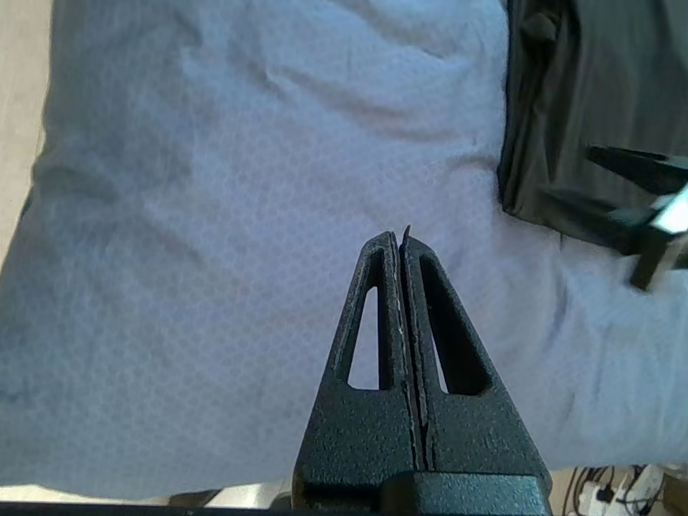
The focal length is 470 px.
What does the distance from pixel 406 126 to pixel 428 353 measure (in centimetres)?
25.3

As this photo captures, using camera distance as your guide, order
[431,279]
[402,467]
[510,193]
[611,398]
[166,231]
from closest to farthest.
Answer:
1. [402,467]
2. [431,279]
3. [166,231]
4. [510,193]
5. [611,398]

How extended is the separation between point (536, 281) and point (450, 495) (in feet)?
1.126

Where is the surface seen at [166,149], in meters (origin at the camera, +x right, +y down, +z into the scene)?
(-0.096, -0.059, 0.253)

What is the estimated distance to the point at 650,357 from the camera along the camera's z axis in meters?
0.450

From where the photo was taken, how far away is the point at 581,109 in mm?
380

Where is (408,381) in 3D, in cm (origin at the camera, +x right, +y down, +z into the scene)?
(1.1, 2.2, 8.2)

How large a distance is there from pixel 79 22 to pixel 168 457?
0.851 feet

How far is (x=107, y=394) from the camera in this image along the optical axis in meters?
0.259

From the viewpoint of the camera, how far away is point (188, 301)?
0.260 m

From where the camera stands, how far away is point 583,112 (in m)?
0.381

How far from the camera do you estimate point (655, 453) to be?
1.641 ft

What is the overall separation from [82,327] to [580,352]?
15.14 inches

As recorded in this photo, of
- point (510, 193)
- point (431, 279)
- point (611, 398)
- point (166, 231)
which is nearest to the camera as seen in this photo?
point (431, 279)

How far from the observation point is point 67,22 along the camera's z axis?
0.271 metres

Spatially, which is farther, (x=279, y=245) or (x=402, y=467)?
(x=279, y=245)

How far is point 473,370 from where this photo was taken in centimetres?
8.8

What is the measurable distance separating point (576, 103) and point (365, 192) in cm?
20.3

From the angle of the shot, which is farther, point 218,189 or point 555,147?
point 555,147

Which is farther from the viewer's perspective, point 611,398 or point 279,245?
point 611,398

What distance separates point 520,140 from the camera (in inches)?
13.78

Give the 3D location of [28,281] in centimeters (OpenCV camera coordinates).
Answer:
(-17.5, 1.3, 26.0)

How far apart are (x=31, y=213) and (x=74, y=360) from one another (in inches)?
3.60
